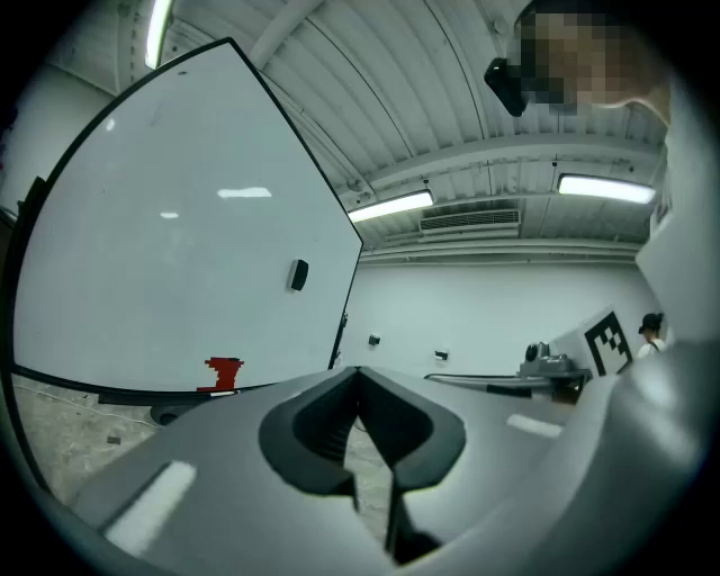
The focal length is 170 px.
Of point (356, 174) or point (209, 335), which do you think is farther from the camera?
point (356, 174)

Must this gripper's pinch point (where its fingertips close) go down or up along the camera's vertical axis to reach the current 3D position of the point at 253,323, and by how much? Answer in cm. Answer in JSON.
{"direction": "down", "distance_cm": 5.4}

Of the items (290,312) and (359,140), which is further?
(359,140)

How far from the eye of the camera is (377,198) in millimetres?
2036

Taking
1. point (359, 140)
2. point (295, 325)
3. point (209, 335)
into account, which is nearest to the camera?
point (209, 335)

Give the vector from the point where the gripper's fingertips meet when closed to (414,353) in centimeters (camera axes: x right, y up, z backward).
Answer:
(79.3, -92.5, -223.0)

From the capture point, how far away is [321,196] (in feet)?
2.137

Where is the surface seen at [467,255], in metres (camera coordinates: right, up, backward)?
(1.663, 0.489, -2.356)

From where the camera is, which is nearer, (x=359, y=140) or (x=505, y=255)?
(x=359, y=140)

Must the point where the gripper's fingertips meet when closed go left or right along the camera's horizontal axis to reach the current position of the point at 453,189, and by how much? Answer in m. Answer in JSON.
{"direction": "right", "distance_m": 1.064}

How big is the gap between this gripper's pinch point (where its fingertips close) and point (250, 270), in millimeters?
456

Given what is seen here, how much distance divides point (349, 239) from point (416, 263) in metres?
2.135

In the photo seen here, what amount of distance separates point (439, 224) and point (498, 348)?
1802 millimetres

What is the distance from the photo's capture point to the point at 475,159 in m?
1.090

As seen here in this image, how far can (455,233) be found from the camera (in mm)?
2041

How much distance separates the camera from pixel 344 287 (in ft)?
3.163

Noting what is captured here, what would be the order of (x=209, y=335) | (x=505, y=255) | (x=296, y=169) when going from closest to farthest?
(x=209, y=335)
(x=296, y=169)
(x=505, y=255)

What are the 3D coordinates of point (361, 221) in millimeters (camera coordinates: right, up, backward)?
(26, 1088, -2667)

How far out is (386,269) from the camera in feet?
10.382

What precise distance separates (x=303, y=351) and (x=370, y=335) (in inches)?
85.51

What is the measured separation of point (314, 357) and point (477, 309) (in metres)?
2.273

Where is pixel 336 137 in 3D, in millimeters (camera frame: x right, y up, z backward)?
(-236, 1529, -1393)

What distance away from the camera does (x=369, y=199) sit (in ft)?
6.904

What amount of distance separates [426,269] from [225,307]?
9.159 ft

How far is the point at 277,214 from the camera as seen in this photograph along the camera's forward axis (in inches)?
18.74

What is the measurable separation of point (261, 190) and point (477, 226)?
222.7 centimetres

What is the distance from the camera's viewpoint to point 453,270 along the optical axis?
2460mm
